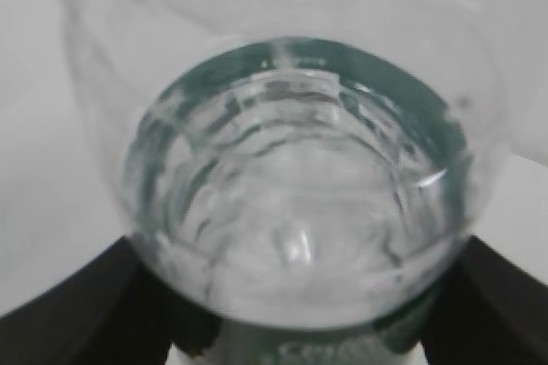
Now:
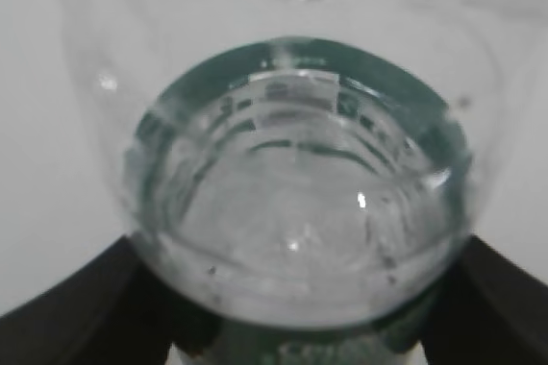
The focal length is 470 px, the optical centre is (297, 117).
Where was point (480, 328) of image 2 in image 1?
on the gripper
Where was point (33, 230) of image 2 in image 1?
hidden
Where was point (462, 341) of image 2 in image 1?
on the gripper
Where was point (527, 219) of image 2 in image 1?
out of view
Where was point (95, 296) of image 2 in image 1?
on the gripper
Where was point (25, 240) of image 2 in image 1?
hidden
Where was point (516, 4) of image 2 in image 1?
out of view
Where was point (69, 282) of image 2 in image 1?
on the gripper
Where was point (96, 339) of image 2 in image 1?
on the gripper
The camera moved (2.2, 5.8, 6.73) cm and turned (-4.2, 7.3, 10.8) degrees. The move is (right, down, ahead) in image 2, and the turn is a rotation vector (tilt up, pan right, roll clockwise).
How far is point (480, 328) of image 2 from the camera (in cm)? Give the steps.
Same point in image 1: it moves with the camera, so can't triangulate
Estimated depth ≈ 7.9 cm
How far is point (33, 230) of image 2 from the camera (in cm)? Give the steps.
Same point in image 1: hidden, so can't triangulate
Estimated depth ≈ 18.0 cm
